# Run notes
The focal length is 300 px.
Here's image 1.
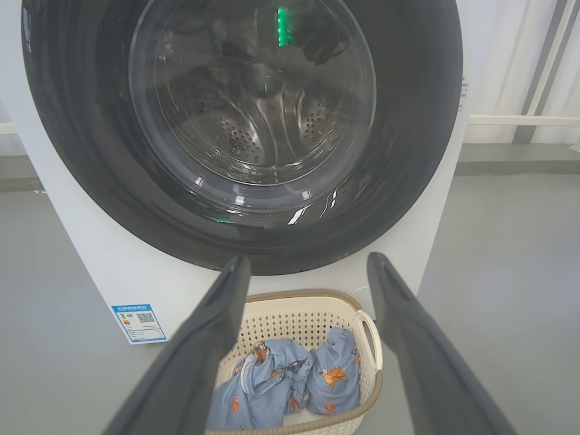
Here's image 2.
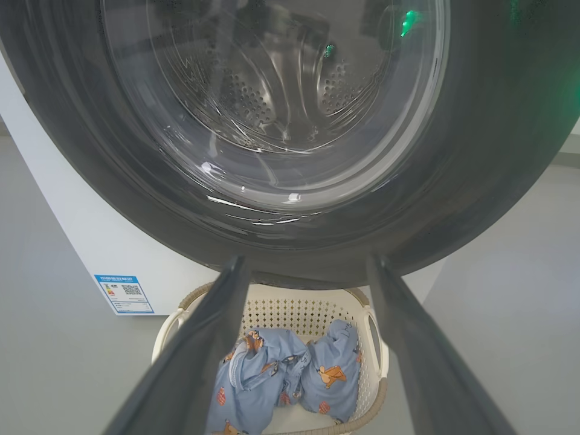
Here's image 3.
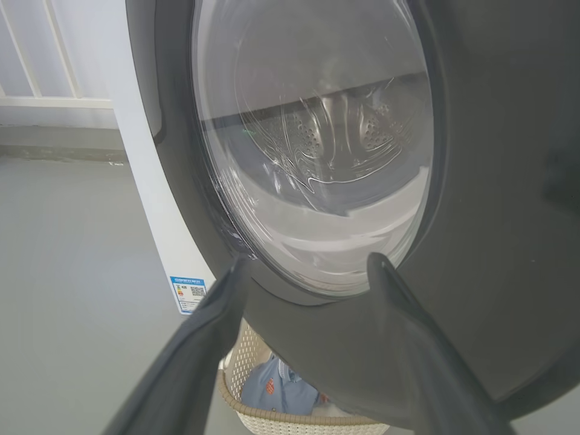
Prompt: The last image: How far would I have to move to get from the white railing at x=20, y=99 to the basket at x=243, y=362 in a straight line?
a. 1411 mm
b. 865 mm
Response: a

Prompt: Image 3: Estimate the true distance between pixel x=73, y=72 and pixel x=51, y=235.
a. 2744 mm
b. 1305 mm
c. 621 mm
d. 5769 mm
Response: c

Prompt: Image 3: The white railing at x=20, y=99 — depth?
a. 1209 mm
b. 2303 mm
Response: a

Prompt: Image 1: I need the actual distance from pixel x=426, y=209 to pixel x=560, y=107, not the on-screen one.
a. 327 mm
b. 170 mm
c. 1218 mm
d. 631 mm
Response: c

